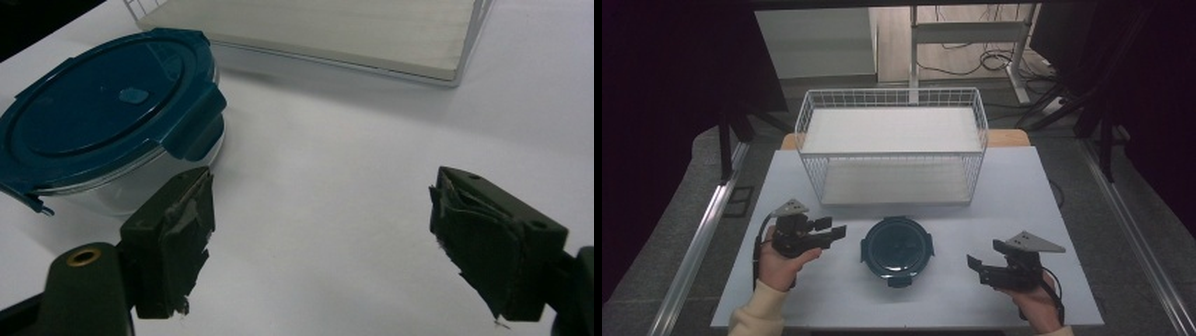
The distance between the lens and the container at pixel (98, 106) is 18.6 centimetres.
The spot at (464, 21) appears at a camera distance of 26.2 centimetres.
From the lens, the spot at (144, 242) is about 6.4 centimetres away.
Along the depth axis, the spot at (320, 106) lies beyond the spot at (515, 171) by 6.6 centimetres.
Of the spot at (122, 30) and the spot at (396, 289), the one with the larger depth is the spot at (122, 30).
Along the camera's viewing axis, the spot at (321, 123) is 24.1 centimetres out.
